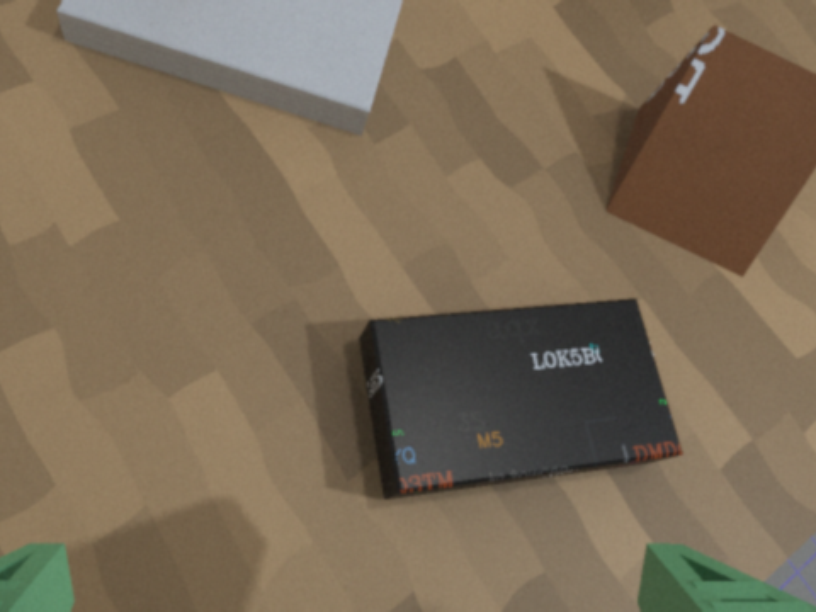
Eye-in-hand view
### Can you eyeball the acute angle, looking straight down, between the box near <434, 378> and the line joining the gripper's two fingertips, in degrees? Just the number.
8

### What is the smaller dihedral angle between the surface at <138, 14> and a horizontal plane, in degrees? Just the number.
0

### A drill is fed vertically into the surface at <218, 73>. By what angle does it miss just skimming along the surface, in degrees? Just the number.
0

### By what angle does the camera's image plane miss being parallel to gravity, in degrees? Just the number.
65

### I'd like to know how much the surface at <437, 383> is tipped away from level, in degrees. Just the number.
0

